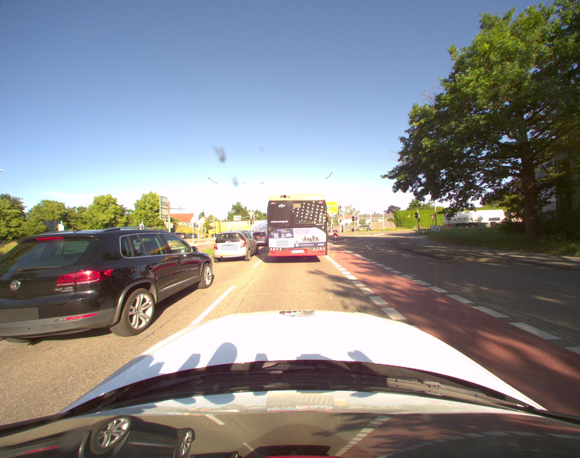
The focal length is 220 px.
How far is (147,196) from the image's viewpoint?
5659cm

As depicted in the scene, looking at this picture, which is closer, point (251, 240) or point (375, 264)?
point (375, 264)

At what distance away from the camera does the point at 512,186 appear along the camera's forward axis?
615 inches

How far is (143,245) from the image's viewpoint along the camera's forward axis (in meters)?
3.76

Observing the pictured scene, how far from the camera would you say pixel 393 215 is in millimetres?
65972

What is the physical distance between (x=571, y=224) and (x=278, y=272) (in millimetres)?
14874

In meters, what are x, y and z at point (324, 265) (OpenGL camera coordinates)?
(1.27, -1.53, -8.95)

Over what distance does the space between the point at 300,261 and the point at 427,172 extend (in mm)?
10794

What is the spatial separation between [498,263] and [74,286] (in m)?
12.1

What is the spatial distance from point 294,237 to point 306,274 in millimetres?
2185

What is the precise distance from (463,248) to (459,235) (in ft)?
10.8

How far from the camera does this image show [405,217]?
63856 mm

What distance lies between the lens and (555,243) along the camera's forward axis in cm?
1002

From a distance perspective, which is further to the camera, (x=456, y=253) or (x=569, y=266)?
(x=456, y=253)

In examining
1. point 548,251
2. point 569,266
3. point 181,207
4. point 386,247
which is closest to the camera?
point 569,266

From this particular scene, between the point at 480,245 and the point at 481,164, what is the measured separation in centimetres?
469

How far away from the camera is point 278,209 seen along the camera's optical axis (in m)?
9.24

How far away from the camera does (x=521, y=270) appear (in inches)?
279

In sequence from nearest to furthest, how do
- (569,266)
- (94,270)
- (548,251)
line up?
(94,270) → (569,266) → (548,251)

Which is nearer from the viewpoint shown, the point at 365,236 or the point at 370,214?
the point at 365,236

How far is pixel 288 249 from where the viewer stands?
9.21 m

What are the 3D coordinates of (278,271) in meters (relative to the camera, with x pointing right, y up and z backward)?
(-0.55, -1.53, -7.75)

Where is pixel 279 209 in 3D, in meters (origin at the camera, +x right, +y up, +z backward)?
(-0.60, 0.77, -9.19)
